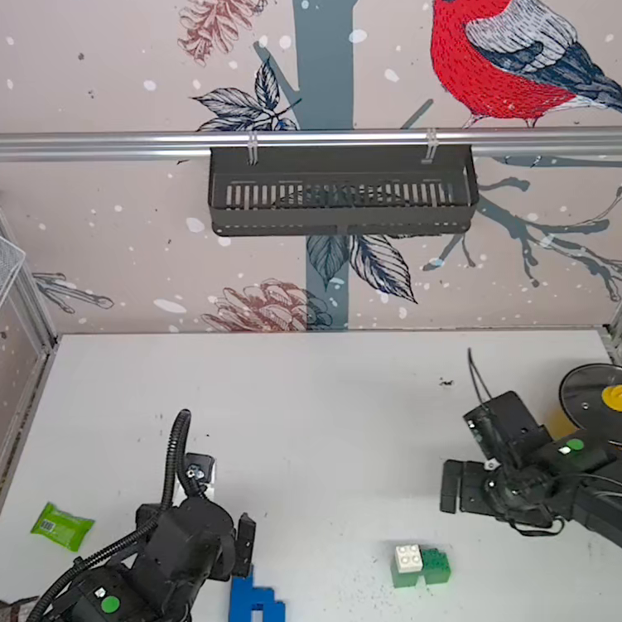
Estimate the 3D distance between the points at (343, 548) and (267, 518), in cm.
13.1
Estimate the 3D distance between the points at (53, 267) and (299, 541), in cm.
70.7
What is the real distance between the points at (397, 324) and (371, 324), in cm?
5.5
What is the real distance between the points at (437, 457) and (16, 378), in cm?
82.5
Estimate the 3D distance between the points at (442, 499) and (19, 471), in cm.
71.7
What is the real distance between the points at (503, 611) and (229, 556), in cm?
49.9
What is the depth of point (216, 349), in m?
1.262
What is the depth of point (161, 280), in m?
1.177
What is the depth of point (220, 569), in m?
0.692
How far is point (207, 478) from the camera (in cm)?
66.6
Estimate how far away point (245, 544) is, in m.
0.704
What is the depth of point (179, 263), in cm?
115.1
